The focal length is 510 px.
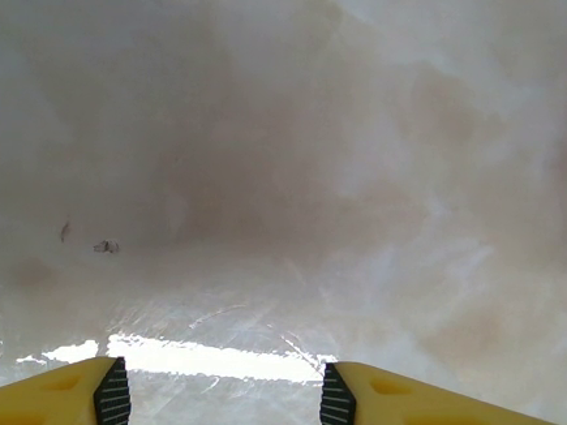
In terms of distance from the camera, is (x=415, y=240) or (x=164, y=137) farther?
(x=415, y=240)

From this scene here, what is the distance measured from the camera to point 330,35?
0.121 meters

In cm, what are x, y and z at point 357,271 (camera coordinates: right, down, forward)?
(1.9, 1.5, 13.8)

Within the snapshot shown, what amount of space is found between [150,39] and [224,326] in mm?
70

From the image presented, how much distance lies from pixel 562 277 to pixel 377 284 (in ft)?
0.206

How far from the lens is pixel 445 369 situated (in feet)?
0.513

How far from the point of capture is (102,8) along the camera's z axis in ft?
0.334

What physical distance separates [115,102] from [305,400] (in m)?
0.092

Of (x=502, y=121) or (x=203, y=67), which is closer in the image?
(x=203, y=67)

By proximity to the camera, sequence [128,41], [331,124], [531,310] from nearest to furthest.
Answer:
[128,41] < [331,124] < [531,310]

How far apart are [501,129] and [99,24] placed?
0.107 metres

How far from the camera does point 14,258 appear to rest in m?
0.106

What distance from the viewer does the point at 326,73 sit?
0.123m

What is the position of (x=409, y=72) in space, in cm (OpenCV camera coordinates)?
(3.1, -3.5, 13.1)

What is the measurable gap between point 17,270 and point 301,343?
7.3 centimetres

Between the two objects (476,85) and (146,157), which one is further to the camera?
(476,85)

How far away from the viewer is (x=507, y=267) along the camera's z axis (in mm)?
156

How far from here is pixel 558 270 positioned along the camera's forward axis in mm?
163

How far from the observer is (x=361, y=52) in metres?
0.125

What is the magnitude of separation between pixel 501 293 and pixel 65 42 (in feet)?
0.444

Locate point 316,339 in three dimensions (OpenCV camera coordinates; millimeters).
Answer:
(8, 33, 138)

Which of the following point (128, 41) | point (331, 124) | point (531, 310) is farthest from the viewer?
point (531, 310)

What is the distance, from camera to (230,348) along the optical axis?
13.0cm
